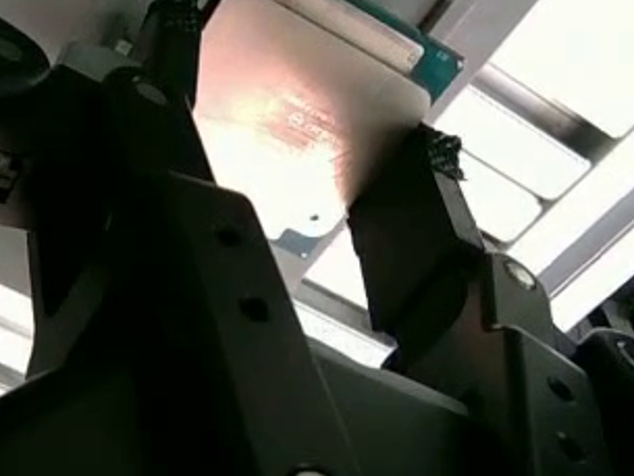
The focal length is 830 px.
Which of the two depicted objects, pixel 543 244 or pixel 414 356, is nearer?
pixel 414 356

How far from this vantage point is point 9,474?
0.062 metres

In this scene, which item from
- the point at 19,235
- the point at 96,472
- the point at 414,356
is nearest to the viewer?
the point at 96,472

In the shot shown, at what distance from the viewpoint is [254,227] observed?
0.292 ft

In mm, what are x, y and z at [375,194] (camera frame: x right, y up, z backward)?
(10, 8, -153)

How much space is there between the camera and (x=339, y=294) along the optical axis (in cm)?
24.1

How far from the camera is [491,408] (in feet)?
0.308

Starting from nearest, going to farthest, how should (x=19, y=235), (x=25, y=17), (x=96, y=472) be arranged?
1. (x=96, y=472)
2. (x=25, y=17)
3. (x=19, y=235)

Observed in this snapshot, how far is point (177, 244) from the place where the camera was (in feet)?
0.264

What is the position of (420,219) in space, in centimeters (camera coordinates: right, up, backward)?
(1.7, 0.3, -13.8)

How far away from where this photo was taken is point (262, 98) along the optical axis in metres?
0.141

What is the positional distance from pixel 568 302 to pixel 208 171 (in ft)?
0.565

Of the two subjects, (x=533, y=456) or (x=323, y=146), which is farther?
(x=323, y=146)

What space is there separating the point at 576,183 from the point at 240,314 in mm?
165

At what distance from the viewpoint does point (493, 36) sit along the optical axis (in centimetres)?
18.6

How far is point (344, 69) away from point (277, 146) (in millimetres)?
19

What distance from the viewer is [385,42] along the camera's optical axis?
5.51 inches

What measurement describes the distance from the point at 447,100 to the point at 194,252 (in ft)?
0.416

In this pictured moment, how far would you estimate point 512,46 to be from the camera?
0.642ft

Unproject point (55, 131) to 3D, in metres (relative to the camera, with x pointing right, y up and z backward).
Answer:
(-0.033, 0.013, -0.100)

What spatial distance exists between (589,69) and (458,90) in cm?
3.4

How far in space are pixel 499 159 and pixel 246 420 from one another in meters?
0.162
